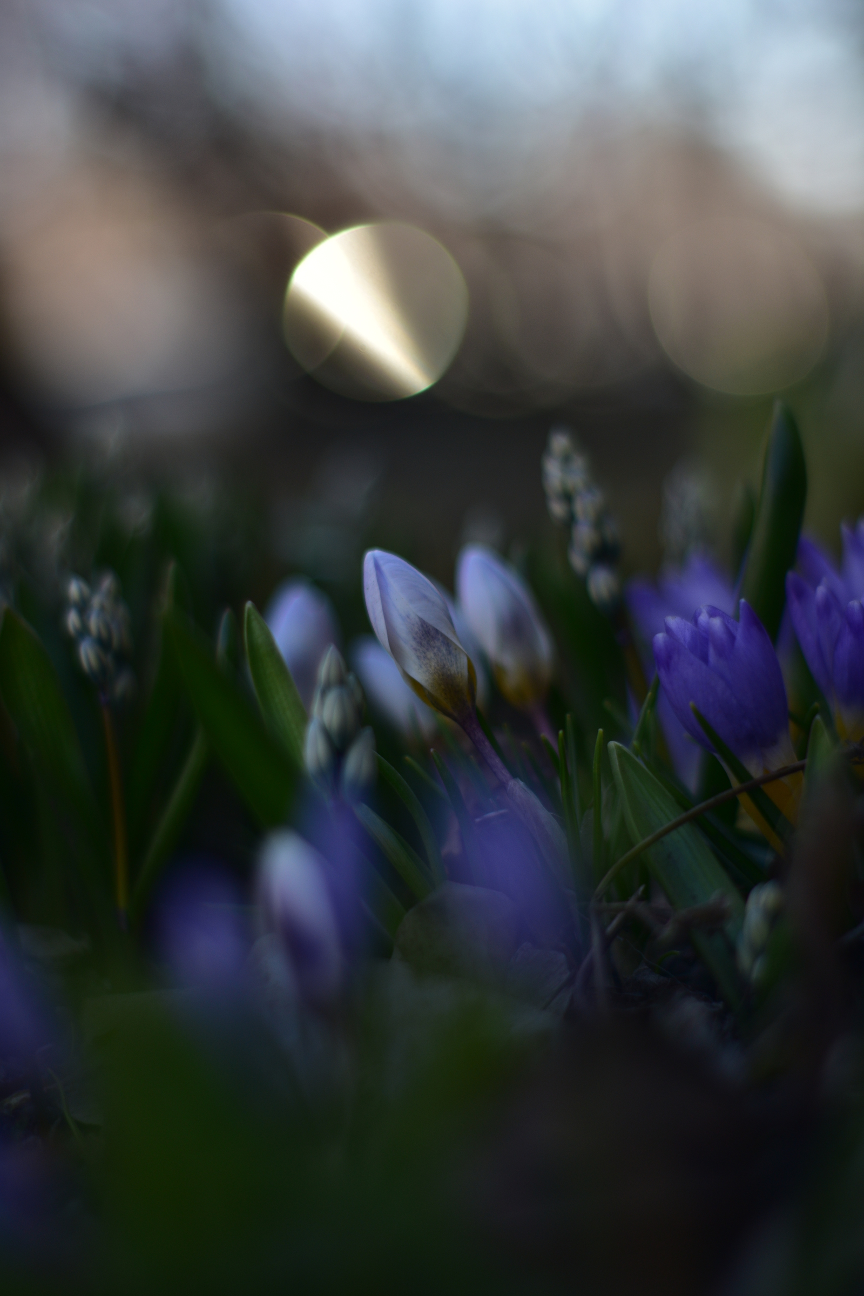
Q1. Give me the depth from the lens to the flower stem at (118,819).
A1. About 11.1 in

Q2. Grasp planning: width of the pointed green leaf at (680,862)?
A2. About 0.5 in

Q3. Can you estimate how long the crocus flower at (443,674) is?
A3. About 3.1 in

